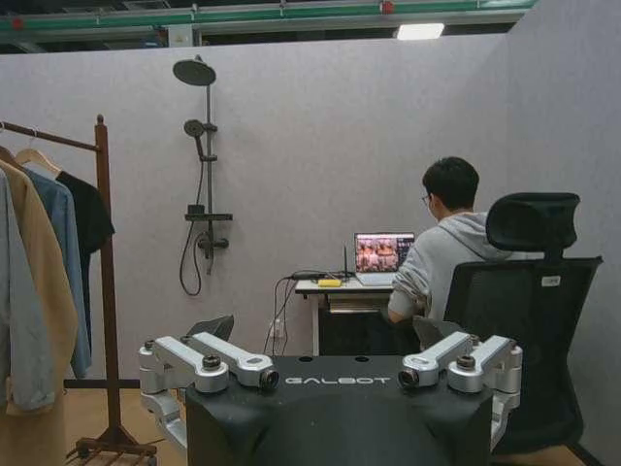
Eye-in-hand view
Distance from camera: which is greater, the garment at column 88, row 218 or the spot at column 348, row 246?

The spot at column 348, row 246.

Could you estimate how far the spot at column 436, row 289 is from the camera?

1.24 meters.

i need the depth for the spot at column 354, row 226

2.35 meters.

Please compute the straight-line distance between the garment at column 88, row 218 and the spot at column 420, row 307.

1.18 meters.

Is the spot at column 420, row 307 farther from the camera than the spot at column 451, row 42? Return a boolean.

False

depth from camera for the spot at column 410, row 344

1.37 meters.

